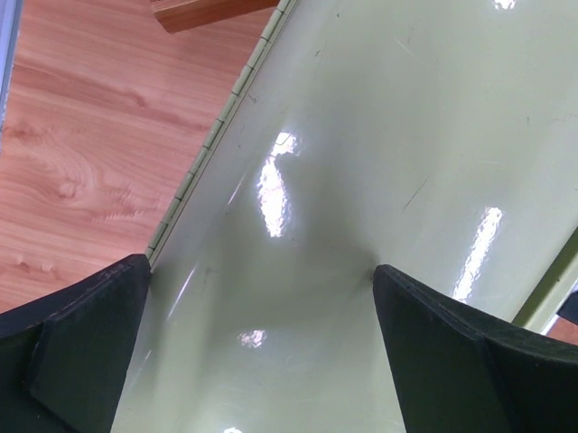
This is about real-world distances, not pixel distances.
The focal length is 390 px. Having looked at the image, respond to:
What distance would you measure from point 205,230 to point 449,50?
10.9 centimetres

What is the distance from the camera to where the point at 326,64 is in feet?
0.44

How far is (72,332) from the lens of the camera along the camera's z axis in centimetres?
8.8

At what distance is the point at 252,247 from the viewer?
14.3 centimetres

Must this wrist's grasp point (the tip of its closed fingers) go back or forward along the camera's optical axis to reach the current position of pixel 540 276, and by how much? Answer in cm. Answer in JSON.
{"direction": "forward", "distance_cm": 2.4}

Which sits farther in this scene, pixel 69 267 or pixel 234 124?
pixel 69 267

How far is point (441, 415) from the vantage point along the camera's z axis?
94mm

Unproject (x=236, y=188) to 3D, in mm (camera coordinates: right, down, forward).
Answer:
(-19, -10, 136)

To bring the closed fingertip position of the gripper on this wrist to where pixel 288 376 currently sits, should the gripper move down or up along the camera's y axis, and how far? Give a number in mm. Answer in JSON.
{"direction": "down", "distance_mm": 45}

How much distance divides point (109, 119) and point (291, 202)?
25.2cm

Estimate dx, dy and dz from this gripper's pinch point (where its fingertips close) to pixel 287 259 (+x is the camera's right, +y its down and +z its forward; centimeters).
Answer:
(1.0, -0.4, -0.2)

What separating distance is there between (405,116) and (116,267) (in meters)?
0.11

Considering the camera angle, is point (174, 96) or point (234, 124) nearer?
point (234, 124)

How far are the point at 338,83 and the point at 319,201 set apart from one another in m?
0.04

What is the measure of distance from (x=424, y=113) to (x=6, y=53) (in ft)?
1.24

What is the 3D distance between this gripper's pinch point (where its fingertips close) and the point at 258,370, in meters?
0.04

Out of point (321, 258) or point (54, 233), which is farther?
point (54, 233)

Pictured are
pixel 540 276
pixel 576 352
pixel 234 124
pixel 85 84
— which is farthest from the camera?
pixel 85 84

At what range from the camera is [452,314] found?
0.315 ft

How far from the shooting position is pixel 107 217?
0.34 meters

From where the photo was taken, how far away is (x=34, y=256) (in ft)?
1.10

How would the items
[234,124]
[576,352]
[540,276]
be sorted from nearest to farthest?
[576,352], [234,124], [540,276]

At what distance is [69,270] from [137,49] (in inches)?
8.01

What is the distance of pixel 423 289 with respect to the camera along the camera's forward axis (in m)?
0.12

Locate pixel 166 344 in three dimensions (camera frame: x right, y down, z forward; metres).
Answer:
(-0.047, 0.049, 0.145)

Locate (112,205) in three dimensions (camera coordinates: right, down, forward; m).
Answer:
(-0.156, -0.010, 0.333)

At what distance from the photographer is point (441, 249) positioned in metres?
0.16
